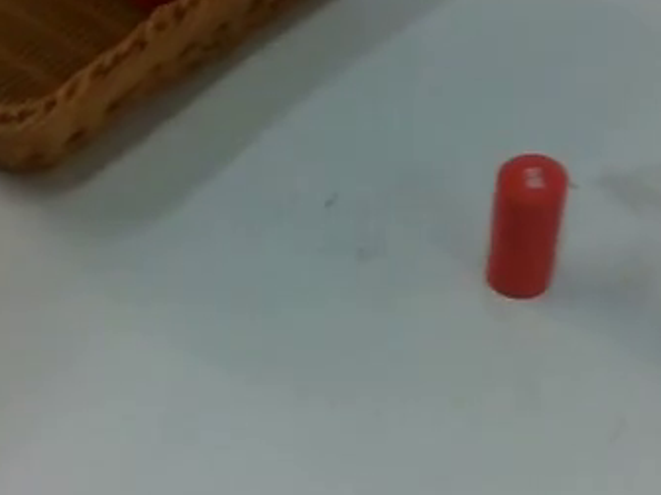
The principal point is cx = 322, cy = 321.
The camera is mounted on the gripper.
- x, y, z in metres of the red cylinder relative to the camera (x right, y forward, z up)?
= (0.082, 0.472, 0.054)
